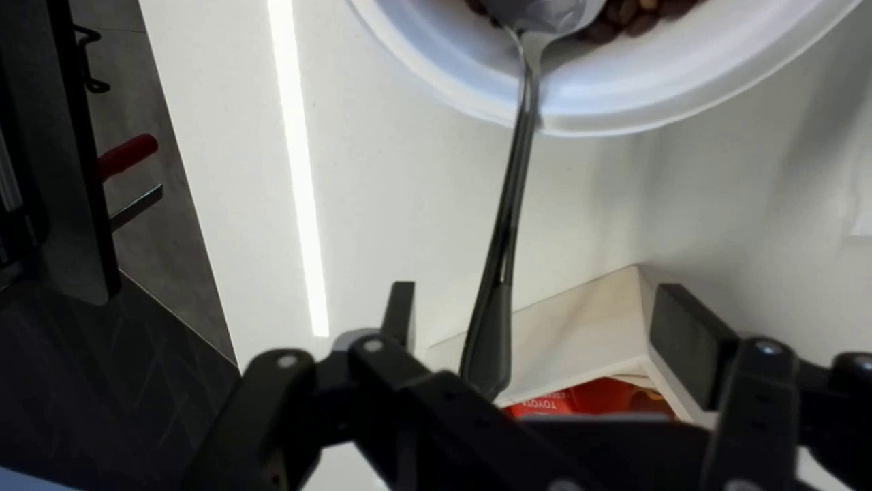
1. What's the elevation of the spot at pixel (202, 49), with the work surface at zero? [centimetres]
About 0.0cm.
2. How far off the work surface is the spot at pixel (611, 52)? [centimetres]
About 2.6cm.
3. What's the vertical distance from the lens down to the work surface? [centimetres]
About 21.1cm.
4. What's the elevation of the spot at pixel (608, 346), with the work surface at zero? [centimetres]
About 5.2cm.
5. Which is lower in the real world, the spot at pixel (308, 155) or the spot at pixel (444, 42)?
The spot at pixel (308, 155).
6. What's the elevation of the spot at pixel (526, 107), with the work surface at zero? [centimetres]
About 4.3cm.
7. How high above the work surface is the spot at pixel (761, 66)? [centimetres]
About 4.4cm.
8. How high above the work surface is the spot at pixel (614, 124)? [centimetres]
About 4.0cm.
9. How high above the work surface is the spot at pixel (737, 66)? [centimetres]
About 4.1cm.
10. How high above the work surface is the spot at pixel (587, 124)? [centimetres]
About 3.9cm.
